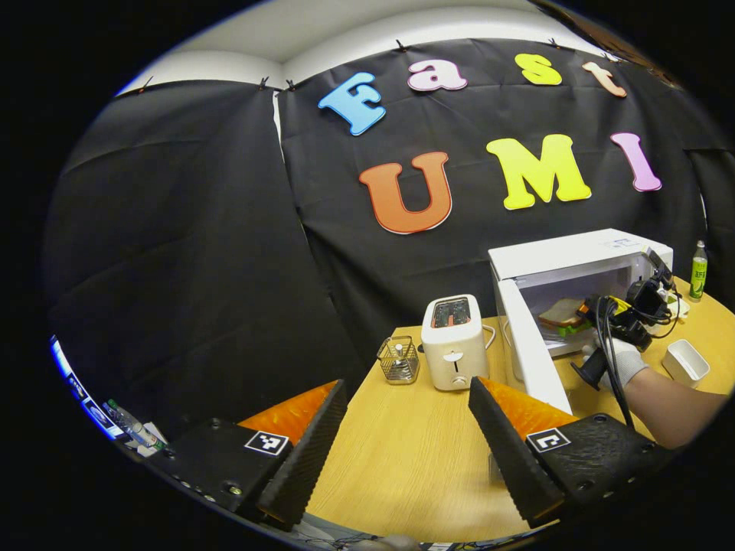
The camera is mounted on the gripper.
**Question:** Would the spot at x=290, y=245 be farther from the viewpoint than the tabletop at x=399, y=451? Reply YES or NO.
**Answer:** YES.

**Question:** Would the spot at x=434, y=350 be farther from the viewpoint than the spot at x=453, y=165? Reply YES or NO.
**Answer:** NO.

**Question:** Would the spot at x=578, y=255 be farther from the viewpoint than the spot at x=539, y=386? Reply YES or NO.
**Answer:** YES.

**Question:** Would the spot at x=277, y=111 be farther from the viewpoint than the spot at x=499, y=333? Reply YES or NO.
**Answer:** YES.

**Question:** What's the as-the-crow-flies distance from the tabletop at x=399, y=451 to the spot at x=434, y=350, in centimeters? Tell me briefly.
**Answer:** The straight-line distance between the tabletop at x=399, y=451 and the spot at x=434, y=350 is 22.3 cm.

